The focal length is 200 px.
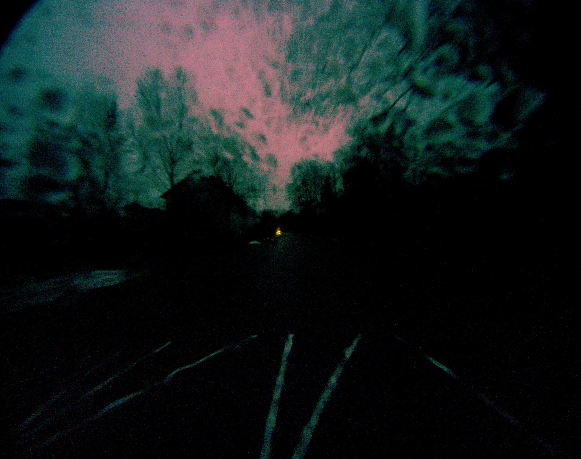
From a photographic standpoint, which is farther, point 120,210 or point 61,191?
point 61,191

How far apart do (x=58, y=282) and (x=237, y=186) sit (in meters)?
17.0

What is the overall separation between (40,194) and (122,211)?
8868 millimetres

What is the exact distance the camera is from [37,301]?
189 inches

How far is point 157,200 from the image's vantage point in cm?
2456

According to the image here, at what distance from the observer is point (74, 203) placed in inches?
825

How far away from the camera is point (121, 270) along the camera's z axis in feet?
30.2

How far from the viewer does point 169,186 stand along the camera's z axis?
930 inches

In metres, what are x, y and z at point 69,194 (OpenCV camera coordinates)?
(-23.23, -3.89, 21.33)

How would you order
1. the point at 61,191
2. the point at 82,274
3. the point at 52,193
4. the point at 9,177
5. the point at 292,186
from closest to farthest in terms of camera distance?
the point at 82,274 < the point at 9,177 < the point at 52,193 < the point at 61,191 < the point at 292,186

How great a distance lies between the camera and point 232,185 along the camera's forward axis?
19054mm

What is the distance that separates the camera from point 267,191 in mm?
21330

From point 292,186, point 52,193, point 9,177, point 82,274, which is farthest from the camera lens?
point 292,186

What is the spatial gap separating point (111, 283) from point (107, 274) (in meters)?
2.42

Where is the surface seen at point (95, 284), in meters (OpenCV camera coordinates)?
(-6.89, 1.87, 7.18)

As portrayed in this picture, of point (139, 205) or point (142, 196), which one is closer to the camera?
point (142, 196)

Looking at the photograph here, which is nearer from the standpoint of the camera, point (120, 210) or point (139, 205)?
point (120, 210)

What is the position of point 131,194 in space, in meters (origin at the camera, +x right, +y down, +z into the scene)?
(-17.16, -4.00, 21.85)

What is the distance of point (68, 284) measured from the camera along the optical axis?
6553 millimetres

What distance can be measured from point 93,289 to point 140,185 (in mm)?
20291

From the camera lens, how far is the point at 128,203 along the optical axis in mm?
22666

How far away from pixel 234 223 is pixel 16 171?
20822 millimetres

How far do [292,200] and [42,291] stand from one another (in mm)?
52904
